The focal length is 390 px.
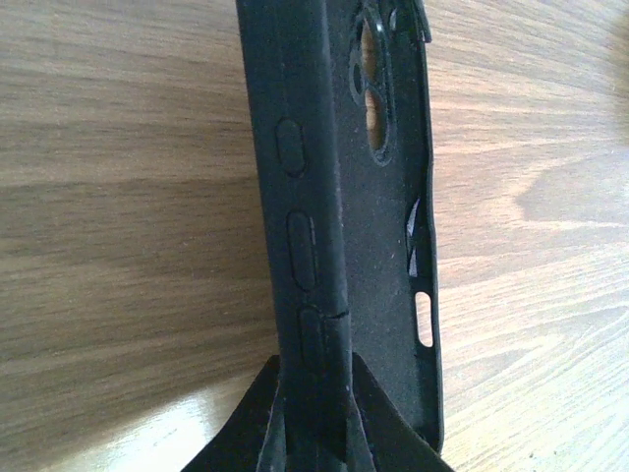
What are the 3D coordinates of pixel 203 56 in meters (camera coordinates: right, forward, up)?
(-0.024, 0.085, 0.041)

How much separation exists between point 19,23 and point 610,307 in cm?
27.9

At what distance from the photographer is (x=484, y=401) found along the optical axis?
0.16 m

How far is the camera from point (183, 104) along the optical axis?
8.4 centimetres

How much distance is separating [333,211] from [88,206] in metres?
0.05

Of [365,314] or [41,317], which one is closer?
[41,317]

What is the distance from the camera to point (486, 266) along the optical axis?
15.0 cm

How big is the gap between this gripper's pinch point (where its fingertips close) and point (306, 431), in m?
0.04

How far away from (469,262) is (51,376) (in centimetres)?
13.1

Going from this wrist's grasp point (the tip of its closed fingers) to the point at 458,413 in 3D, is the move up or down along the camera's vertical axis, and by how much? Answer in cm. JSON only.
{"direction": "down", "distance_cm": 3.5}

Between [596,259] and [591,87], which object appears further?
[596,259]

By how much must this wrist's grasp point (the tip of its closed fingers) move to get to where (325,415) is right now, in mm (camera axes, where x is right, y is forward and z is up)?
(1, -29, 4)

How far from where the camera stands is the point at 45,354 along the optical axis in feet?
0.25

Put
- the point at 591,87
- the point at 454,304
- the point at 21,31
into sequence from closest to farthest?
the point at 21,31
the point at 454,304
the point at 591,87

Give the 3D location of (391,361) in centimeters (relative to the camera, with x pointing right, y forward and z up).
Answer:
(2.4, 11.7, -3.7)

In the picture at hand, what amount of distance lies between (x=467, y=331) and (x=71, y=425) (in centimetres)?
13.0

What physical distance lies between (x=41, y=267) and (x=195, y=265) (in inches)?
1.18

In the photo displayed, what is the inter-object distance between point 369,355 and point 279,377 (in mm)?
44

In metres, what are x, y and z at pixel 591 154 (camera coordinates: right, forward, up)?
(0.133, 0.182, 0.041)

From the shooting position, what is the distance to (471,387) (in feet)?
0.51

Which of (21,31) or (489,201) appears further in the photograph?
(489,201)

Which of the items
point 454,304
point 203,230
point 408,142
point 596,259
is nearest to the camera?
point 203,230

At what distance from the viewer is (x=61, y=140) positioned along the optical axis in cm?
7.4

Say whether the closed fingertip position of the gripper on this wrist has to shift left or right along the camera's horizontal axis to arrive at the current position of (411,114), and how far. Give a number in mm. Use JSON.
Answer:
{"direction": "right", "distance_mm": 28}

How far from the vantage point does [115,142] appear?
78 mm

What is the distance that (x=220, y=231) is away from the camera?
0.09 meters

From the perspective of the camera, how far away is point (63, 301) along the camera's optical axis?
77 mm
